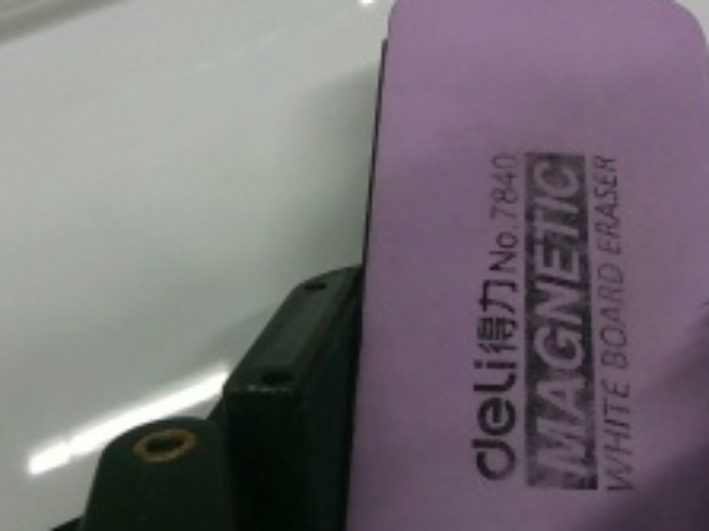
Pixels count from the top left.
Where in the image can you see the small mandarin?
I can't find the small mandarin in this picture.
Give the pixel coordinates of the glossy whiteboard.
(42, 233)
How far away does the point at (271, 141) sit from the point where this was shot?
approximately 135 millimeters
Find the real distance, not the image one, between the point at (694, 33) and the point at (332, 434).
approximately 75 millimeters
